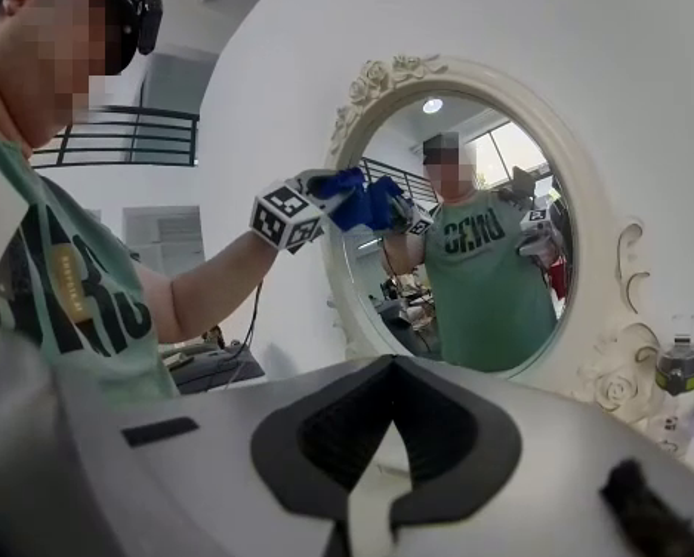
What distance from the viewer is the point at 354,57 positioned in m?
0.355

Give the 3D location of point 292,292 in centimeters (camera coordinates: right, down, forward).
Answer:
(-16.8, 4.4, 69.7)

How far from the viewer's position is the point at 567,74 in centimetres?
12.5

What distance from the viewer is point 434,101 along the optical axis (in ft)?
1.024

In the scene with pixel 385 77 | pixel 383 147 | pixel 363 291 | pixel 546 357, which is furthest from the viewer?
pixel 363 291

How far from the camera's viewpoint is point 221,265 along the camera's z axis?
377 mm

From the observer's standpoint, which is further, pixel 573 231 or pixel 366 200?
pixel 366 200

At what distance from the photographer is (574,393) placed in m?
0.209

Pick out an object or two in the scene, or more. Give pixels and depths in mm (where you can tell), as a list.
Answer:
- bottle (678, 379)
- mirror (471, 240)
- cloth (363, 202): 409 mm

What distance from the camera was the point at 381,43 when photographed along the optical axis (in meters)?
0.302

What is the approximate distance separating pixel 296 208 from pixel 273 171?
46.2cm

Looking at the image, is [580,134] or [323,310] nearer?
[580,134]

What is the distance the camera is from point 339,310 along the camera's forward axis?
1.760 ft

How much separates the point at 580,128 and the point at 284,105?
2.430ft

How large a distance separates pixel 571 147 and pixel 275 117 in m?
0.783

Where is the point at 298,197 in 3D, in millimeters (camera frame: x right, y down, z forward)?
(-75, -118, 322)

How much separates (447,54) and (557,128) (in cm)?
21.7

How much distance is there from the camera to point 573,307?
197mm
